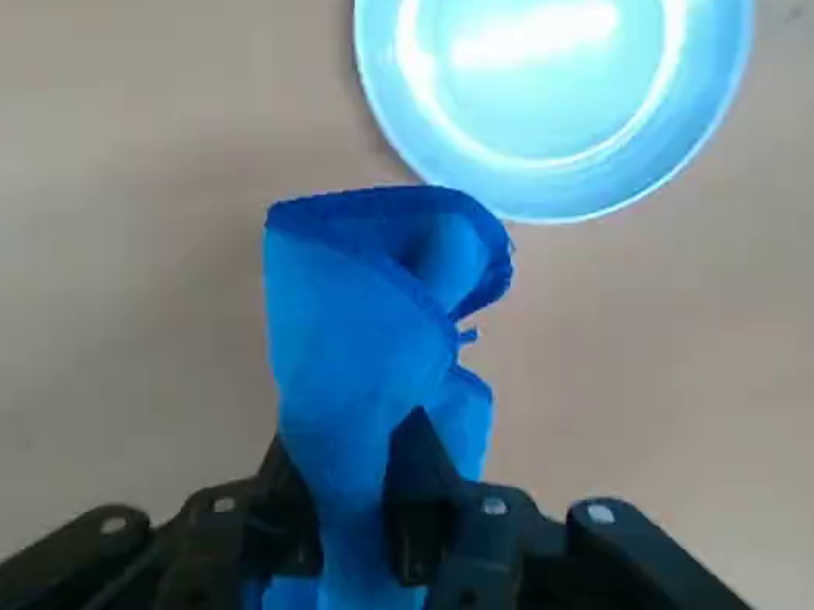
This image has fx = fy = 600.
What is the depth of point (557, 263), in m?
0.34
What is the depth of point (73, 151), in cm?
31.4
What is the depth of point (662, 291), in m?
0.35
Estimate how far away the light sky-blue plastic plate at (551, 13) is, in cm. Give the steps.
Actual size ≈ 19.9 cm
Opposite edges: (355, 43), (749, 43)
Size in the image = 749 - 355 = 394 px
Depth = focal length · actual size / size in the image = 600 · 19.9 / 394 = 30.3 cm
